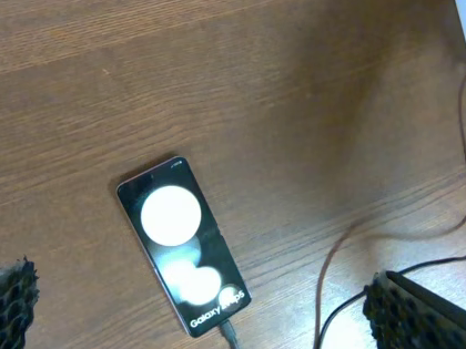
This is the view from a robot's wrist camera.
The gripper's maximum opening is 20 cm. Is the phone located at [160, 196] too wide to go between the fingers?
no
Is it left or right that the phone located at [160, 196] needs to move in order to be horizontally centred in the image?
right
